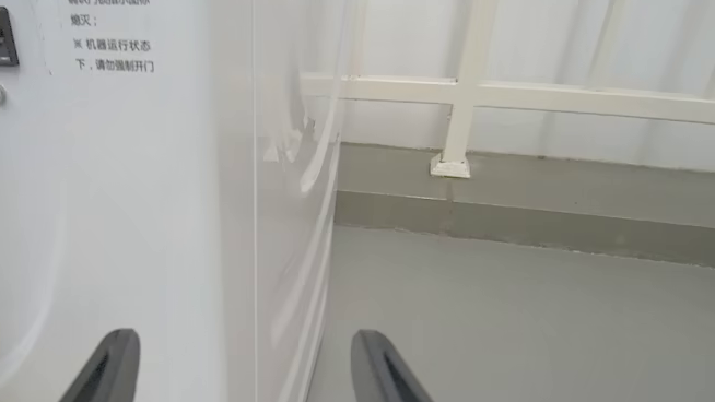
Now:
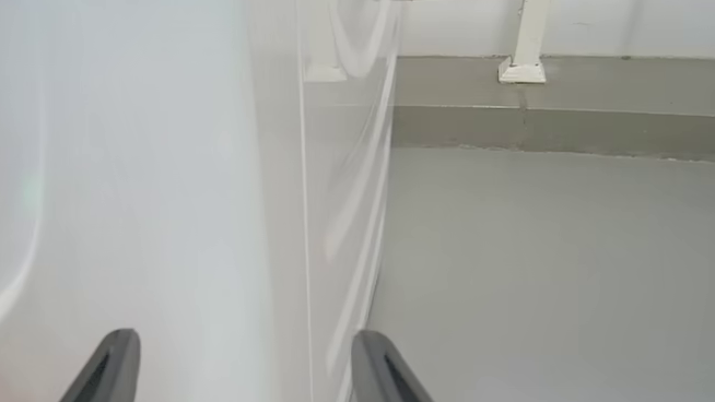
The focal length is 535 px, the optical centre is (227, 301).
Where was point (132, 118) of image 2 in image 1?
[130, 251]
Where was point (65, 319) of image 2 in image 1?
[53, 391]
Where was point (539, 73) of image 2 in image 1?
[465, 170]
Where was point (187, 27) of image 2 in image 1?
[177, 201]
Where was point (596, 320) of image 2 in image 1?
[507, 394]
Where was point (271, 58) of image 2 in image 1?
[234, 218]
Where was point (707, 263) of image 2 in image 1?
[603, 346]
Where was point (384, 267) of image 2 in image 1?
[326, 338]
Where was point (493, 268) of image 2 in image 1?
[421, 343]
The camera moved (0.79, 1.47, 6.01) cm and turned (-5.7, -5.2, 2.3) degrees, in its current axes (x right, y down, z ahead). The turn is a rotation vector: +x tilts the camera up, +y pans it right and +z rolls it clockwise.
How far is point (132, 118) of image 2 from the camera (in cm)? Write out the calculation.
Same point in image 1: (130, 251)
Lens distortion: small
Without the rotation = (130, 251) rotated by (5.7, 5.2, -2.3) degrees = (176, 201)
Shift in y = 201 - 118 = 83 px
Pixels from centre = 201 - 301 = -100 px
Depth = (focal length · move down - pixels from centre · move ahead) / shift = (535 · 1.47 - (-100) · 6.01) / 83 = (786.45 - (-601)) / 83 = 1387.45 / 83 = 16.7 cm
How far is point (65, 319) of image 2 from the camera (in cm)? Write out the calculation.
Same point in image 1: (53, 391)
Lens distortion: small
Without the rotation = (53, 391) rotated by (5.7, 5.2, -2.3) degrees = (110, 341)
Shift in x = 110 - 65 = 45 px
Pixels from centre = 110 - 227 = -117 px
Depth = (focal length · move right - pixels from centre · move ahead) / shift = (535 · 0.79 - (-117) · 6.01) / 45 = (422.65 - (-703.17)) / 45 = 1125.82 / 45 = 25.0 cm
